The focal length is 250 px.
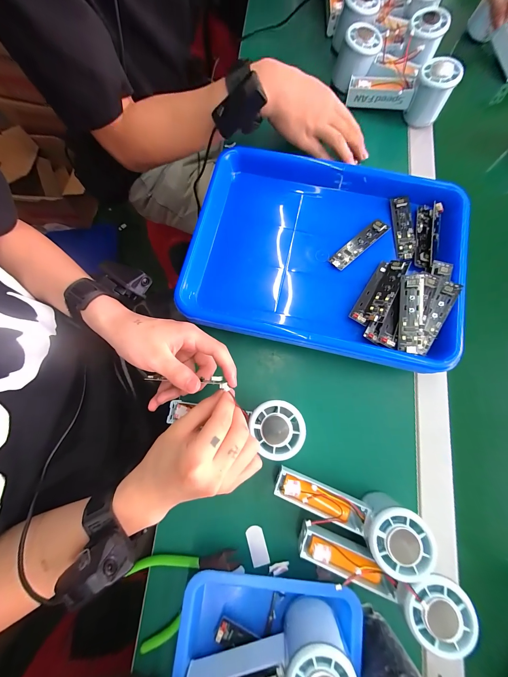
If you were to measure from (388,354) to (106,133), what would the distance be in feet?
1.601

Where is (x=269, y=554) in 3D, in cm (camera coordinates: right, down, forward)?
(1.8, 24.1, 27.7)

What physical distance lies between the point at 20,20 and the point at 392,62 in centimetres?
50.0

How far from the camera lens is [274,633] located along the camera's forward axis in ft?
0.817

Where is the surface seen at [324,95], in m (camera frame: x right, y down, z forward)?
(0.099, -0.341, 0.348)

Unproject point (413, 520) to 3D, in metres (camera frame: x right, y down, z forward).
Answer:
(0.152, 0.173, 0.236)

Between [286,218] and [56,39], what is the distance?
0.327 meters

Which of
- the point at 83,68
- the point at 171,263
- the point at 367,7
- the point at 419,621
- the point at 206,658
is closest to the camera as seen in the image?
the point at 419,621

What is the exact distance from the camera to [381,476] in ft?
0.951

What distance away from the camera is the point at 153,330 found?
0.255 metres

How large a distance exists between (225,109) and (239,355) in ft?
1.048

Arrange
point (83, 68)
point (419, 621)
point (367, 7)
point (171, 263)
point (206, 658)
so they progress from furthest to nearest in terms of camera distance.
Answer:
point (171, 263)
point (367, 7)
point (83, 68)
point (206, 658)
point (419, 621)

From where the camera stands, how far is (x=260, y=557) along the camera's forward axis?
0.908ft

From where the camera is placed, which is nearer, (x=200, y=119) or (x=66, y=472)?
(x=66, y=472)

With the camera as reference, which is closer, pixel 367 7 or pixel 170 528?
pixel 170 528

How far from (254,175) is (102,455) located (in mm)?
442

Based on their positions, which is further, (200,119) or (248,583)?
(200,119)

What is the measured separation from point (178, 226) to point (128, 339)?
19.72 inches

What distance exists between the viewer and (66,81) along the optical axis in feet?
1.042

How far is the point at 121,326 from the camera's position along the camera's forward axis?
0.259 metres

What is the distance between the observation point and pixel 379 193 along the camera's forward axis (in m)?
0.345

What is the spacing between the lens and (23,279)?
0.292 m

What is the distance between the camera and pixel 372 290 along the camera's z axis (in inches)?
12.26
